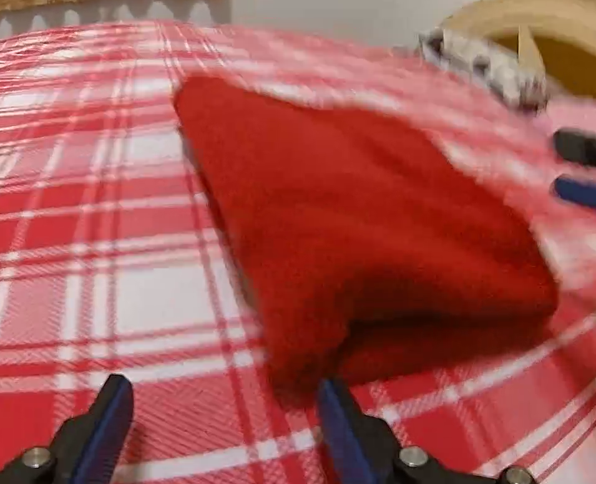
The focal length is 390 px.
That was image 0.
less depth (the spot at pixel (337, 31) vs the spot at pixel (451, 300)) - the spot at pixel (451, 300)
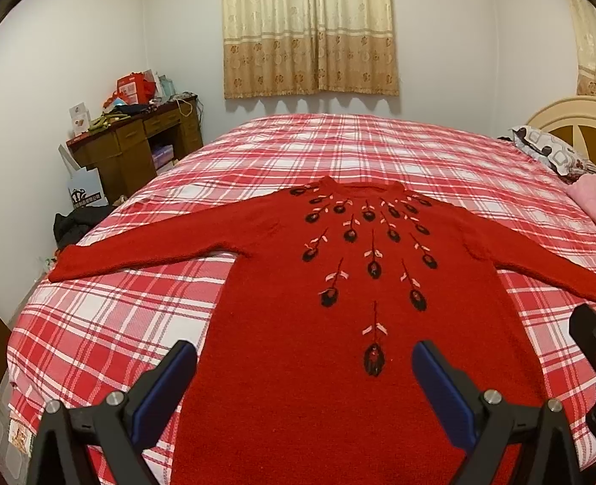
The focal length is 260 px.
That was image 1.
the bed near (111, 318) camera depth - 270 mm
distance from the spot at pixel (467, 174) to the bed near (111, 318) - 878 mm
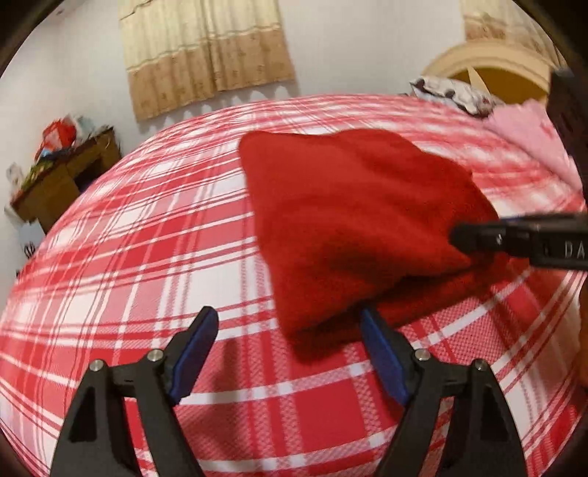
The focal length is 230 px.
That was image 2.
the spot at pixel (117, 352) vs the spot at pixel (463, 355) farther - the spot at pixel (117, 352)
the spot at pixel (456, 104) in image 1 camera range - 1890 mm
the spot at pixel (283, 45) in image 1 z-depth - 1830 mm
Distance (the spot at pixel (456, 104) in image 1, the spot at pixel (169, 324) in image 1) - 2728 mm
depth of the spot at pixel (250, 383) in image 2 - 108 mm
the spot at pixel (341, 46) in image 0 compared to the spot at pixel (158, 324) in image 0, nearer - the spot at pixel (158, 324) in image 0
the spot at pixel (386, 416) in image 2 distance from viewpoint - 83 mm
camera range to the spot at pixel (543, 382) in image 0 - 182 mm
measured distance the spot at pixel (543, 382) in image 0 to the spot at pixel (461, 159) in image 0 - 338 mm
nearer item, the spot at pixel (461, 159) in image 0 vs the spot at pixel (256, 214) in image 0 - the spot at pixel (256, 214) in image 0
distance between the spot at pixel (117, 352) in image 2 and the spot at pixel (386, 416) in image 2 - 187 mm
